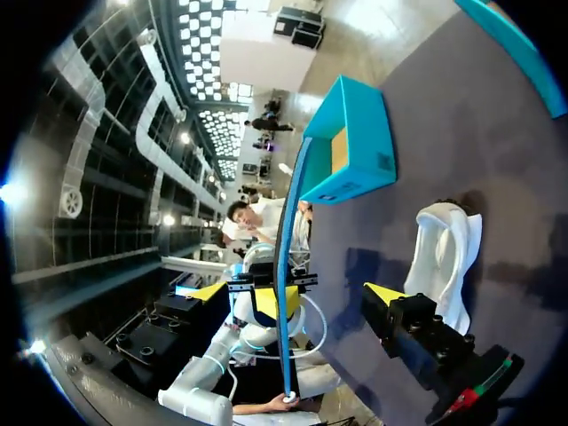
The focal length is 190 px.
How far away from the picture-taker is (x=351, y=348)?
1.540 ft

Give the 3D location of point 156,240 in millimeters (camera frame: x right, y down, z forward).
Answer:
(-5323, 863, 5620)

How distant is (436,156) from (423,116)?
104mm

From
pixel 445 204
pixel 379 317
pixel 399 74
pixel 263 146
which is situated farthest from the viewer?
pixel 263 146

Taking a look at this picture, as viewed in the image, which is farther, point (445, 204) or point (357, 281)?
point (357, 281)

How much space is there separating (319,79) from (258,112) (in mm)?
4292

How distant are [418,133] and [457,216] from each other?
0.790ft

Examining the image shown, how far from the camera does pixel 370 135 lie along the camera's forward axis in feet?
1.267

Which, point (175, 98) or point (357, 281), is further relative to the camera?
point (175, 98)

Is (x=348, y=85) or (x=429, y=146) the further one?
(x=348, y=85)

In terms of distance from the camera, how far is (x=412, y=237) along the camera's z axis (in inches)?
13.38

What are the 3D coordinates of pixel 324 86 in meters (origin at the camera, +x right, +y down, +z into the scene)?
(0.567, -2.696, 3.108)

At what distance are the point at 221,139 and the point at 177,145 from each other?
2019 mm

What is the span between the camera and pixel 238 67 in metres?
4.053

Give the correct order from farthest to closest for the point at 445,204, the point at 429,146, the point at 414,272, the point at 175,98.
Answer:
the point at 175,98, the point at 429,146, the point at 414,272, the point at 445,204

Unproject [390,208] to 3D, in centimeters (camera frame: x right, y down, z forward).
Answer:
(22.9, -2.5, 41.4)

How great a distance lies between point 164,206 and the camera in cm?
590.8

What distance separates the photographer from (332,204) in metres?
0.740

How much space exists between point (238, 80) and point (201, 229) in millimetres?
6230

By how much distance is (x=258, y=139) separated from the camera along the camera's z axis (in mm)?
7390

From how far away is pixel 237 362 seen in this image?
2.245 feet

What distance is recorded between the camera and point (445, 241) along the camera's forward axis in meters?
0.224

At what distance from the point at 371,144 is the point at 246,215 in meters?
1.348
